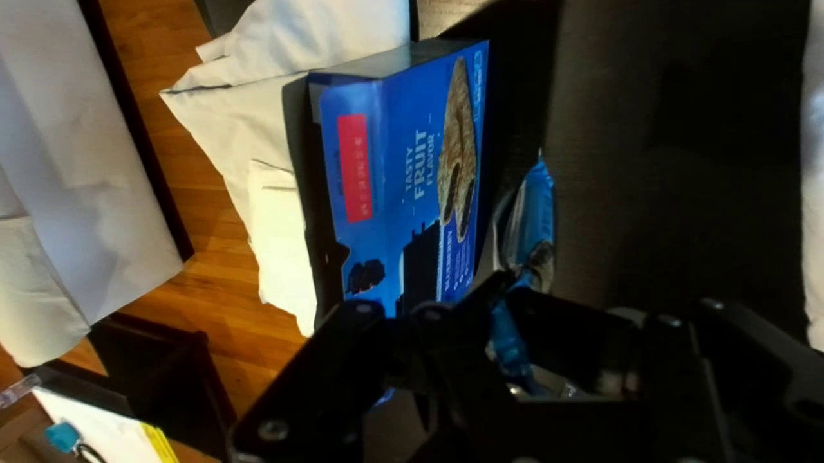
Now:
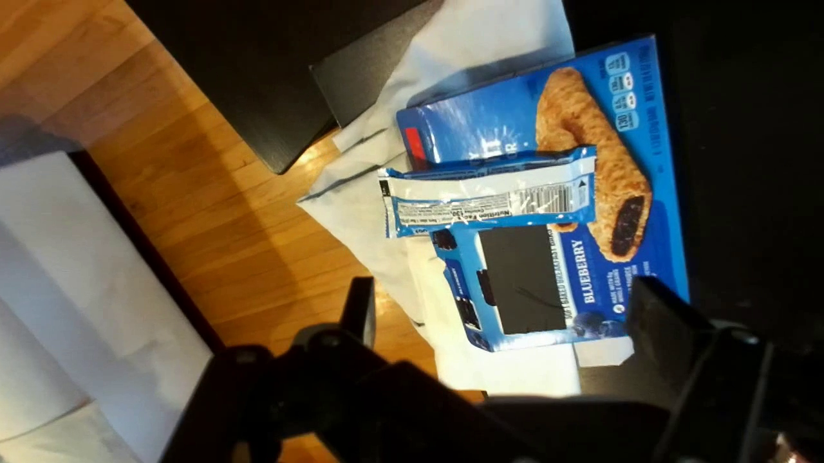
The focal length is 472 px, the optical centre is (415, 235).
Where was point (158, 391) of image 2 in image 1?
[97, 228]
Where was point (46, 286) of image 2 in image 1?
[10, 95]
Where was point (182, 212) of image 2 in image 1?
[165, 70]
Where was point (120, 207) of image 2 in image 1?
[108, 43]
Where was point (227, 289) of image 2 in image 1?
[190, 159]
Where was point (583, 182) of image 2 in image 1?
hidden
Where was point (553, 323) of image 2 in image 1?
hidden
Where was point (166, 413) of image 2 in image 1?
[100, 252]
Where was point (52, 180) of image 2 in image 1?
out of view
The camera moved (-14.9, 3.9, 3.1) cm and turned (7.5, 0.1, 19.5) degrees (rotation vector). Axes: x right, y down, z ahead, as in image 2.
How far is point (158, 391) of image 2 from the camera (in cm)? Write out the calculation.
Match in image 1: (97, 228)
Lens distortion: small
With the camera's turn undone = (97, 228) rotated by (-7.5, -0.1, -19.5) degrees = (116, 399)
Disparity in x = 116 - 158 = -42 px
Pixels from centre = 116 - 415 = -299 px
Depth = (focal length * move right - pixels from centre * move ahead) / disparity = (472 * (-14.9) - (-299) * 3.1) / (-42) = (-7032.8 - (-926.9)) / (-42) = -6105.9 / (-42) = 145.4 cm
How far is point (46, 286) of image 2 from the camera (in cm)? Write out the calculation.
Match in image 1: (10, 95)
Lens distortion: small
With the camera's turn undone = (10, 95) rotated by (-7.5, -0.1, -19.5) degrees = (0, 299)
Disparity in x = 0 - 46 = -46 px
Pixels from centre = 0 - 415 = -415 px
Depth = (focal length * move right - pixels from centre * move ahead) / disparity = (472 * (-14.9) - (-415) * 3.1) / (-46) = (-7032.8 - (-1286.5)) / (-46) = -5746.3 / (-46) = 124.9 cm
